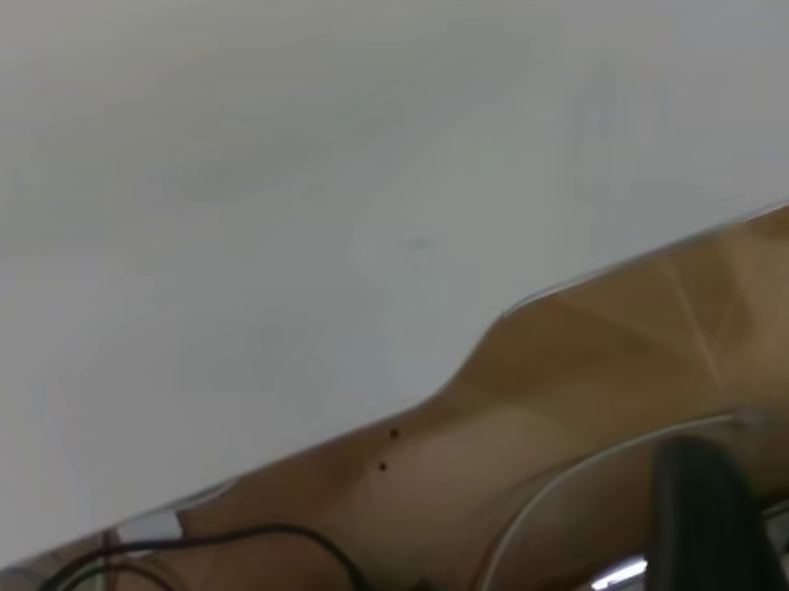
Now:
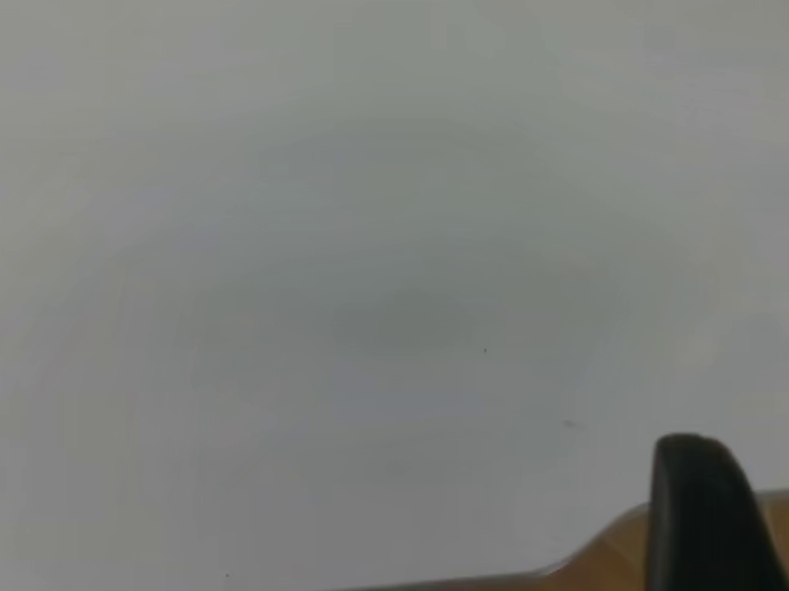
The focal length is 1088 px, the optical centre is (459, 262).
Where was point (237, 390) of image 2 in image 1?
[57, 304]
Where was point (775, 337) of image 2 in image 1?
[609, 97]
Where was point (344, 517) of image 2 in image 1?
[212, 403]
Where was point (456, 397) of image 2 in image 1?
[296, 249]
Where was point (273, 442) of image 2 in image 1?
[113, 348]
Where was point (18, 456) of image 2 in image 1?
out of view
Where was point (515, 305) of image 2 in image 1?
[333, 133]
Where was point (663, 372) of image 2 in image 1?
[503, 166]
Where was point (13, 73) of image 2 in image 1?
out of view
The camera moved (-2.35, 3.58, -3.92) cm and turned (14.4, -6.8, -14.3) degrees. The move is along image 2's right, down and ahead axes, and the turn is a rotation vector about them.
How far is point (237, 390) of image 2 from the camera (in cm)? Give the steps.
Same point in image 1: (57, 304)
Lens distortion: small
Without the rotation = (57, 304) rotated by (-14.4, 6.8, 14.3) degrees = (156, 491)
Parallax in y = 491 - 390 = 101 px
Pixels from centre = 491 - 262 = 229 px
Depth = (focal length · move down - pixels from centre · move ahead) / parallax = (1088 · 3.58 - 229 · (-3.92)) / 101 = (3895.04 - (-897.68)) / 101 = 4792.72 / 101 = 47.5 cm
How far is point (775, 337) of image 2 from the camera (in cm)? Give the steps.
Same point in image 1: (609, 97)
Lens distortion: small
Without the rotation = (609, 97) rotated by (-14.4, 6.8, 14.3) degrees = (745, 429)
Parallax in y = 429 - 337 = 92 px
Pixels from centre = 429 - 262 = 167 px
Depth = (focal length · move down - pixels from centre · move ahead) / parallax = (1088 · 3.58 - 167 · (-3.92)) / 92 = (3895.04 - (-654.64)) / 92 = 4549.68 / 92 = 49.5 cm
